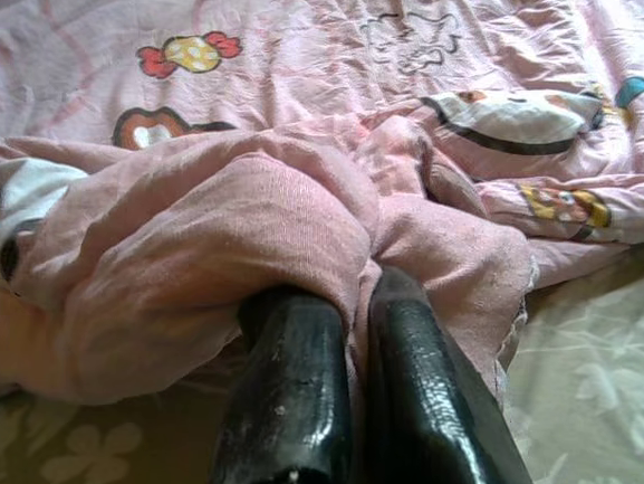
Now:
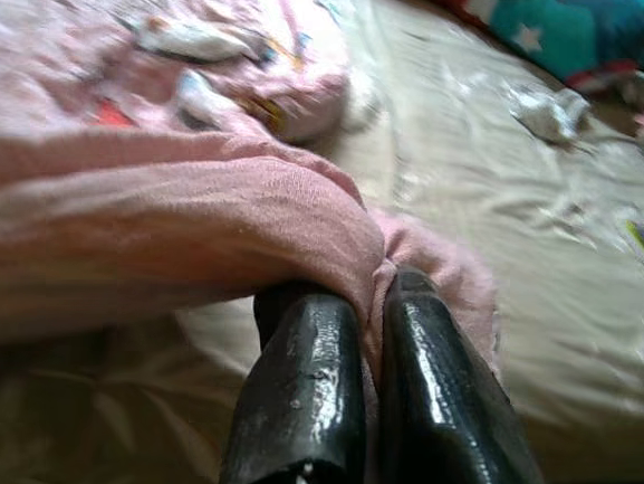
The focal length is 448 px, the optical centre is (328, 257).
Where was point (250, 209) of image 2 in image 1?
moved
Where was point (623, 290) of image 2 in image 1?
out of view
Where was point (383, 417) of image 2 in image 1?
on the gripper
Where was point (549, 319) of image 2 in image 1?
out of view
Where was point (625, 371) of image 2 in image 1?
out of view
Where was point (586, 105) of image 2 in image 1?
out of view
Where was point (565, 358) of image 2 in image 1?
out of view
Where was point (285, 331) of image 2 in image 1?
on the gripper
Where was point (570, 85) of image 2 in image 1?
out of view
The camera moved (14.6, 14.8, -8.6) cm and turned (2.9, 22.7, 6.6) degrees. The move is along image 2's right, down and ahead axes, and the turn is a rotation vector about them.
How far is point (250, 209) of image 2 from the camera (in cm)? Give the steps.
Same point in image 1: it moved, so can't triangulate
Depth ≈ 8.4 cm
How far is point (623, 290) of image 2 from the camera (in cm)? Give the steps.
Same point in image 1: out of view, so can't triangulate
Depth ≈ 59.0 cm
